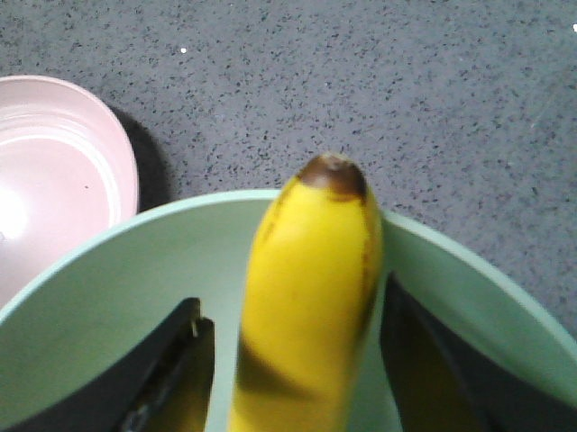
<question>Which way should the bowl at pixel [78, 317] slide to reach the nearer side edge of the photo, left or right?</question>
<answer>left</answer>
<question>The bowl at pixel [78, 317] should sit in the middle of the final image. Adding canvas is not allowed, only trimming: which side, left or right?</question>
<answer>right</answer>
